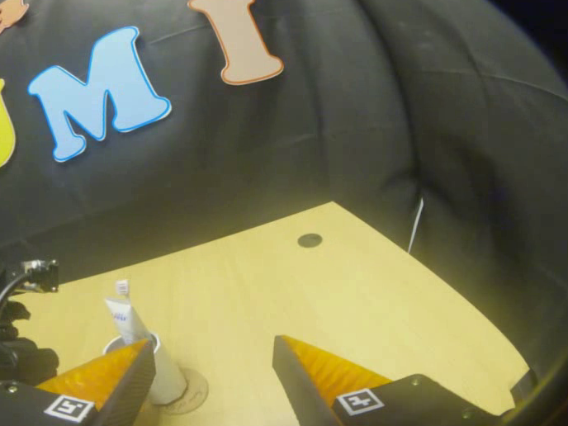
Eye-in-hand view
nearer to lens (pixel (184, 423) / pixel (366, 144)):
pixel (184, 423)
pixel (243, 232)/pixel (297, 63) farther from lens:
pixel (243, 232)
spatial distance pixel (184, 423) to pixel (366, 144):
71.2 centimetres
nearest to cam (pixel (230, 234)|pixel (111, 409)):
pixel (111, 409)
camera depth of pixel (234, 210):
65.6 centimetres
